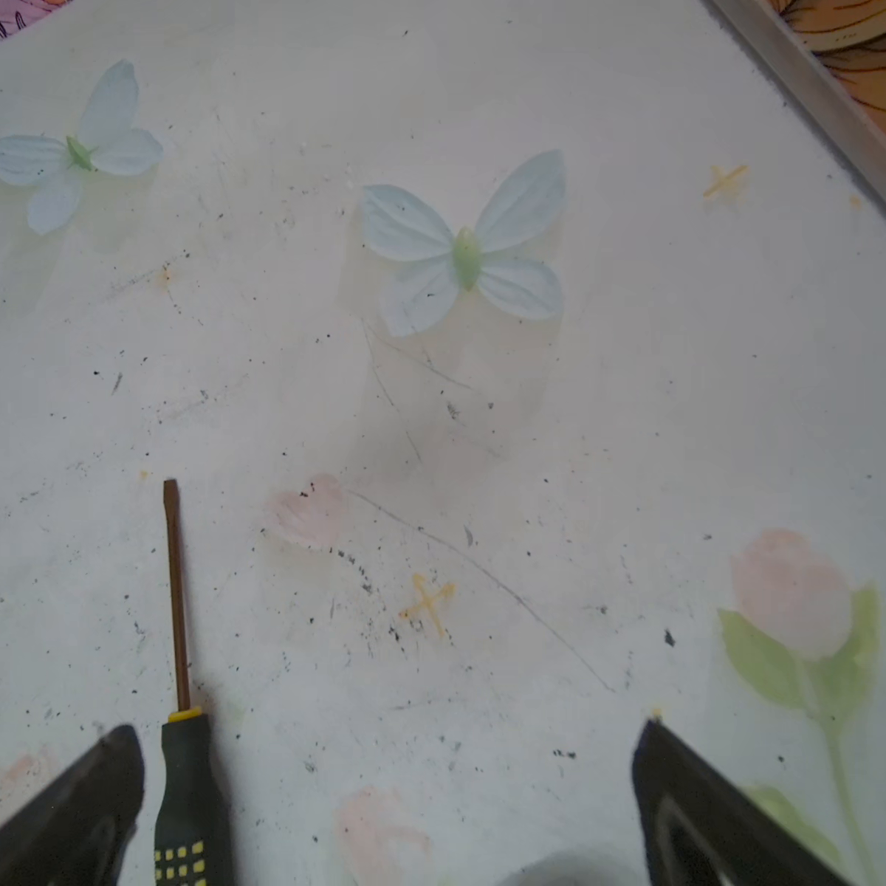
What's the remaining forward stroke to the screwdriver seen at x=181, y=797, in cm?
5.3
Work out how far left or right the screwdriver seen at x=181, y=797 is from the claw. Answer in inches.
3.1 left
